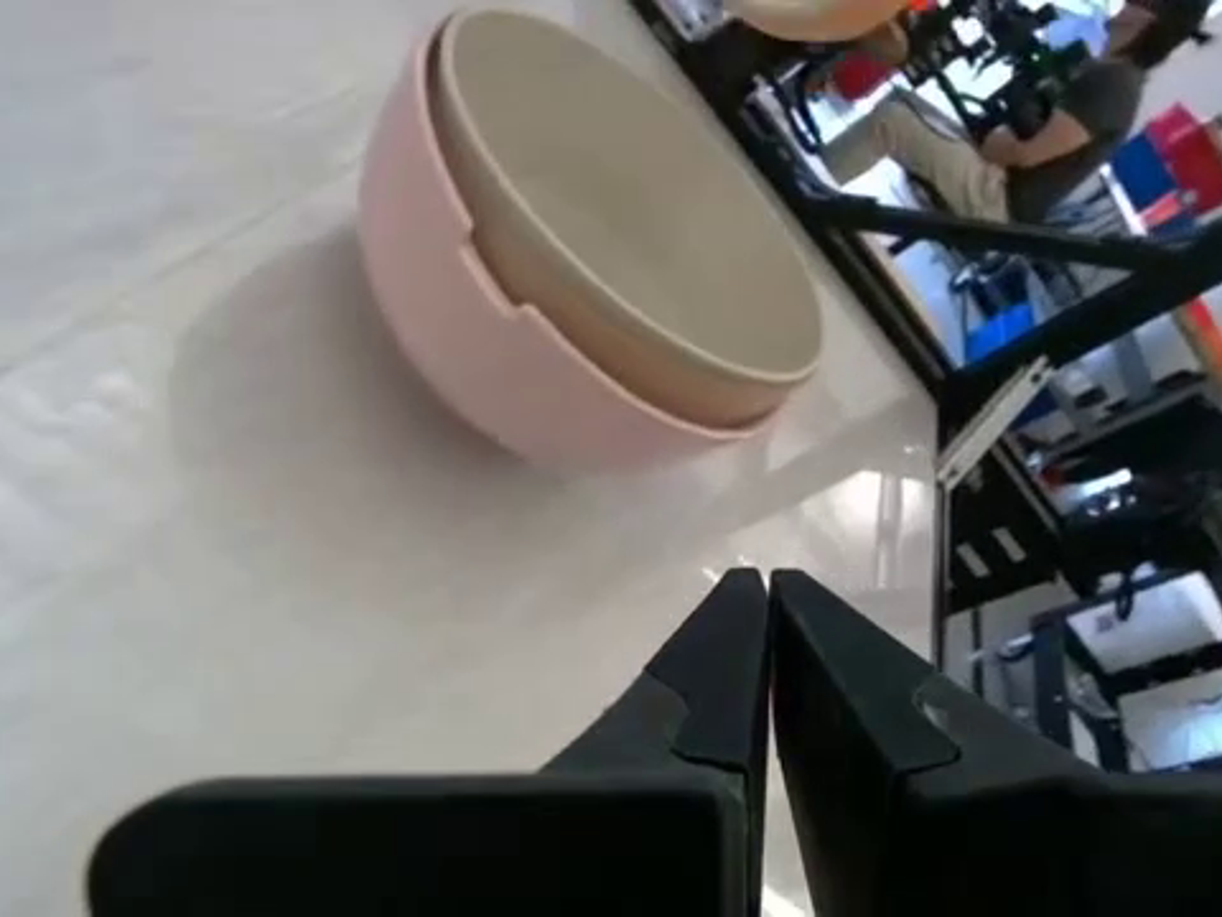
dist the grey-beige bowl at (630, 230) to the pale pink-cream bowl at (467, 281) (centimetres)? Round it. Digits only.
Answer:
15
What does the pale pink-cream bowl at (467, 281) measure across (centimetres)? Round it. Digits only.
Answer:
15
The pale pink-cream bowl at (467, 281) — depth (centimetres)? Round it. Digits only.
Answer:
23
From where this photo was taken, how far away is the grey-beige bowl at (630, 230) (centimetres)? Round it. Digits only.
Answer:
37
